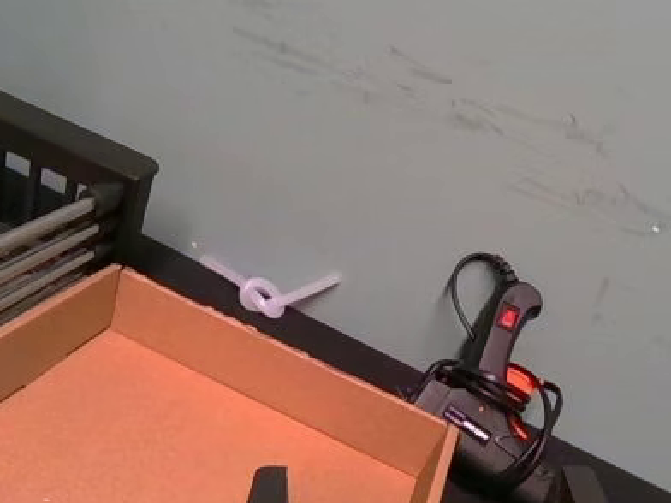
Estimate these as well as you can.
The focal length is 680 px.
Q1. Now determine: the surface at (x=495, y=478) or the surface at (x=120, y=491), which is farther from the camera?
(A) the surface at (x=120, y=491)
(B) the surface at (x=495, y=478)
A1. (B) the surface at (x=495, y=478)

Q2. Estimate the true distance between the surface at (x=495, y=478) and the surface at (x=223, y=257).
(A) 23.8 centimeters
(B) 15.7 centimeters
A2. (A) 23.8 centimeters

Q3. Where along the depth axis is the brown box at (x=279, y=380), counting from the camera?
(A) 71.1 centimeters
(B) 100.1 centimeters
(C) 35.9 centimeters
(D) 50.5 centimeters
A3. (C) 35.9 centimeters

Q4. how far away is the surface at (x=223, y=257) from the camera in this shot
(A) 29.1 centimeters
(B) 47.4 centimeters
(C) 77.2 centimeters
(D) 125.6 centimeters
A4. (B) 47.4 centimeters

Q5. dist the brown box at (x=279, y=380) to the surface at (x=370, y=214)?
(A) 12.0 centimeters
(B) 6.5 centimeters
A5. (A) 12.0 centimeters

